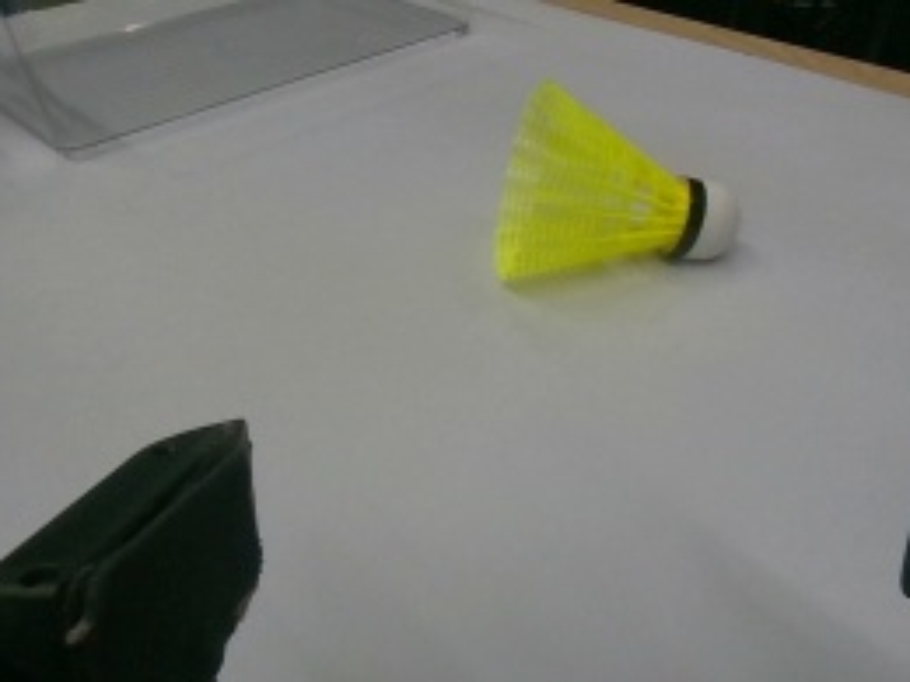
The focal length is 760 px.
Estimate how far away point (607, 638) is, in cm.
16.5
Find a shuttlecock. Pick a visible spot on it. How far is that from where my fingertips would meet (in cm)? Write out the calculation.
Where the fingertips would meet: pixel (562, 463), depth ≈ 11.2 cm
Shuttlecock: pixel (593, 208), depth ≈ 24.3 cm
Forward = object depth - fingertip depth = 24.3 - 11.2 = 13.1 cm
Right of the fingertips ≈ 2.0 cm
Down from the fingertips ≈ -7.4 cm
Straight-line distance = sqrt(forward^2 + right^2 + down^2) = sqrt(13.1^2 + 2.0^2 + (-7.4)^2) = 15.2 cm
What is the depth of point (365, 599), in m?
0.173
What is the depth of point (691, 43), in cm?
43.0
